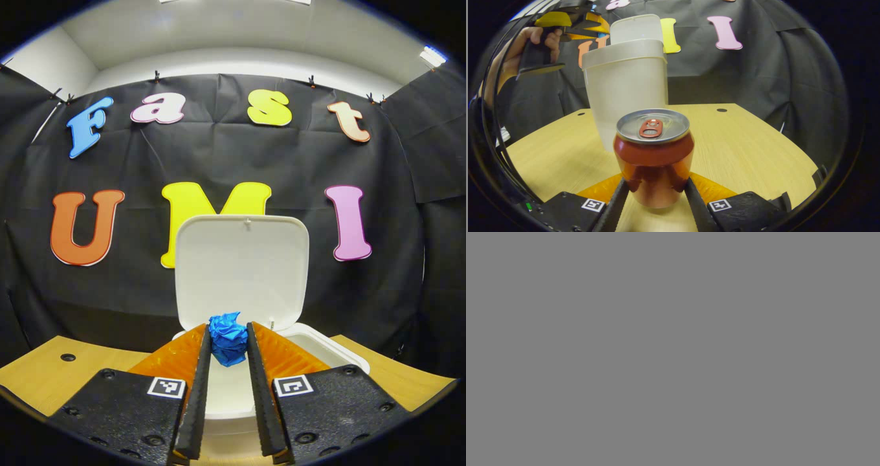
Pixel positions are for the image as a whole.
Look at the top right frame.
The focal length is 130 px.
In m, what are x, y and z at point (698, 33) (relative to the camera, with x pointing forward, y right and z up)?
(0.597, 0.168, 0.554)

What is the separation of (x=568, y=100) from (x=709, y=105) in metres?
1.159

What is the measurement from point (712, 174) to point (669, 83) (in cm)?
62.2

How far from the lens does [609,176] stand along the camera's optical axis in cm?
22.1

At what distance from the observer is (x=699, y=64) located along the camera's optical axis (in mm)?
664

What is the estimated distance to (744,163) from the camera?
24.7cm

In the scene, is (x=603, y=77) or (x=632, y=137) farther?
(x=603, y=77)

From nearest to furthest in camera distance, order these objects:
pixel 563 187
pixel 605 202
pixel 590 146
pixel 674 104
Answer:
pixel 605 202, pixel 563 187, pixel 590 146, pixel 674 104

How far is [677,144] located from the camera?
0.084 m

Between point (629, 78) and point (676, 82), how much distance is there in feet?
1.683

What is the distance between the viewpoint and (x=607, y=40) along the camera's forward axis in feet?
2.219

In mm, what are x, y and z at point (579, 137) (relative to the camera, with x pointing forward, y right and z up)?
(385, -363, -95)

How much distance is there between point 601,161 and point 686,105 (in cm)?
58.5

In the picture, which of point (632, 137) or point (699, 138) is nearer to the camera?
point (632, 137)

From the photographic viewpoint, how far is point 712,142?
13.67 inches

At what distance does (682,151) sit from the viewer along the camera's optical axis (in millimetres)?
85

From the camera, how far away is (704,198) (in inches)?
3.20

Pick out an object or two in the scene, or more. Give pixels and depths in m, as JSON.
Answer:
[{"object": "red pop can", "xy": [653, 157], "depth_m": 0.077}, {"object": "bin", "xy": [624, 85], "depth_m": 0.246}, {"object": "wooden table", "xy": [740, 145], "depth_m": 0.317}]
